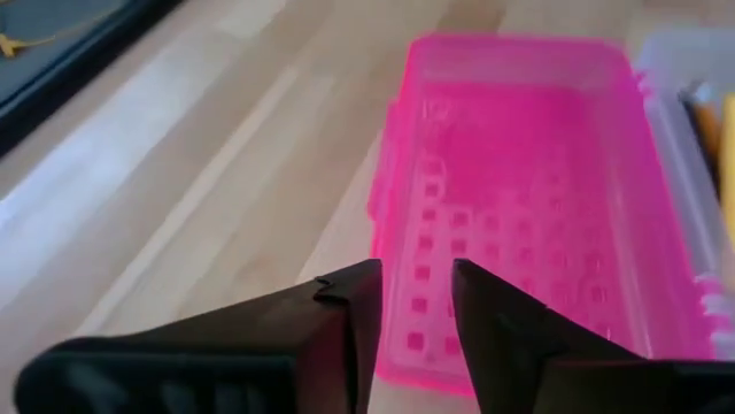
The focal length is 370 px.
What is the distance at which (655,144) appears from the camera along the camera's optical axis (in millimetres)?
191

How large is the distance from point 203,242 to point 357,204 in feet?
0.293

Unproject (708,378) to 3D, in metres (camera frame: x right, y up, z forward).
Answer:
(0.032, -0.016, 0.035)

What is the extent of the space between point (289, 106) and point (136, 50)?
6.32 inches

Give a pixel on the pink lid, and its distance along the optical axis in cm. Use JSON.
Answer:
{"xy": [523, 197], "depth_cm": 20.9}

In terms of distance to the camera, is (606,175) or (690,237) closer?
(690,237)

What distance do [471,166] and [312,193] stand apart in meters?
0.096

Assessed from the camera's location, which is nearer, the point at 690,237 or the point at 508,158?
the point at 690,237

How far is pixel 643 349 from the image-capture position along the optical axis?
0.162 m

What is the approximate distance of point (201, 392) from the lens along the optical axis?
3.5cm

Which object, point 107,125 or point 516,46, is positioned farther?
point 107,125

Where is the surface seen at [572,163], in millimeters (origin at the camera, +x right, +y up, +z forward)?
(120, 28, 219)

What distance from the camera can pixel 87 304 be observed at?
7.59 inches

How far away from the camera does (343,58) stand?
11.35 inches

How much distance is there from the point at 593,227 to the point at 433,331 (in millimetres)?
104

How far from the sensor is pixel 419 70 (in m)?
0.247

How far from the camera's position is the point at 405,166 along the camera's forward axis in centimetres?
21.8

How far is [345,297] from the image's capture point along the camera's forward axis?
0.242ft
